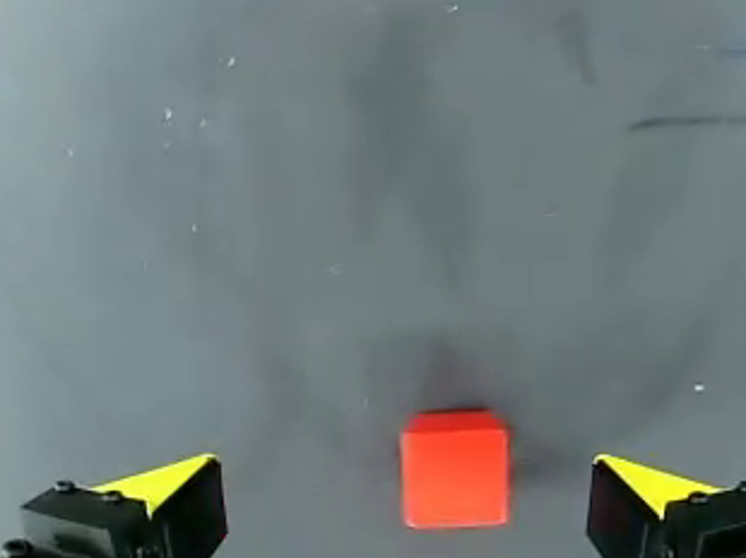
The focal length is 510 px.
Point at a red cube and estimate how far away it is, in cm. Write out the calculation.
Location: (453, 453)
Endpoints: (403, 470), (506, 470)
Span in the image = 506 - 403 = 103 px
True span: about 2.9 cm
Distance = focal length * true span / span in the image = 510 * 2.9 / 103 = 14.4 cm
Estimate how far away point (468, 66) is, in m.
0.178
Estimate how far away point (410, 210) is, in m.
0.175
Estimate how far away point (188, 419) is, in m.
0.175
